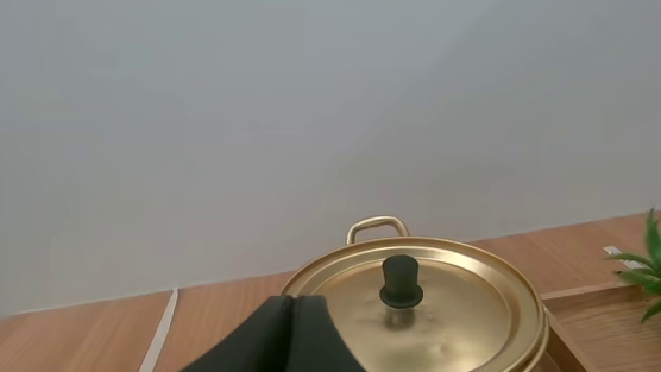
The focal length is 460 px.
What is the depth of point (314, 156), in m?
0.470
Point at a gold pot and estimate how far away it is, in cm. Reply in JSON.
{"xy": [454, 352], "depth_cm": 25.4}
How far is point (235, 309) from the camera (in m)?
0.458
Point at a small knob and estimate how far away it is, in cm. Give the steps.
Pixel: (402, 292)
Opposite edges: (401, 254), (401, 308)
Apparent size = 308 − 254 = 54 px
Actual size ≈ 3.3 cm
Depth = focal length × actual size / apparent size = 460 × 3.3 / 54 = 28.1 cm
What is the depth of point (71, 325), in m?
0.471
